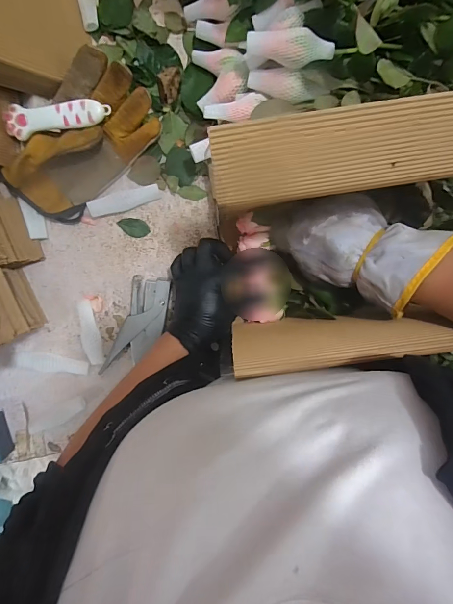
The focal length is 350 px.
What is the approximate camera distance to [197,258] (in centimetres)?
39.7

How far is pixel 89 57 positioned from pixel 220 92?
0.14 m

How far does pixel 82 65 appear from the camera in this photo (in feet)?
1.22

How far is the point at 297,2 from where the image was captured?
0.34m

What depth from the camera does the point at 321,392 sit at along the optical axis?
0.695 feet

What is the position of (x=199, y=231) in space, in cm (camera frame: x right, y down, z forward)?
(-3.6, -9.4, 45.7)

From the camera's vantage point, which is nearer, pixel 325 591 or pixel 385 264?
pixel 325 591

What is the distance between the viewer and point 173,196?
0.45m

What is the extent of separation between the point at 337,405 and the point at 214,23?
42.8cm

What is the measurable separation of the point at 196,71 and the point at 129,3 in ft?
0.36

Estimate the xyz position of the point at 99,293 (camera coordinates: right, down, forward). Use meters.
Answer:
(-0.170, -0.011, 0.461)

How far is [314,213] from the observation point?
350 millimetres

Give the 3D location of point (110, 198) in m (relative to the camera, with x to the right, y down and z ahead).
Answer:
(-0.146, -0.130, 0.434)

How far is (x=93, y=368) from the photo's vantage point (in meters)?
0.48

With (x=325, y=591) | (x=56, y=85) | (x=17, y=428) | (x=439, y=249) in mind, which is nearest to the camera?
(x=325, y=591)

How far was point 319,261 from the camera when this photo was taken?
349 millimetres

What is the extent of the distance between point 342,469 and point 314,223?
0.24 metres

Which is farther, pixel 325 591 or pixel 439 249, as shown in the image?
pixel 439 249

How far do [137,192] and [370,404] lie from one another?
0.37m

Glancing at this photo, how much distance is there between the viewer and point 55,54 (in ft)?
1.25

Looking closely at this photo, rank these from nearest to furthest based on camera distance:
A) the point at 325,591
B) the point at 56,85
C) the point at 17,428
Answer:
the point at 325,591
the point at 56,85
the point at 17,428

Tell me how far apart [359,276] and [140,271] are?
0.902 feet

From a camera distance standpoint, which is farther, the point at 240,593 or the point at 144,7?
the point at 144,7
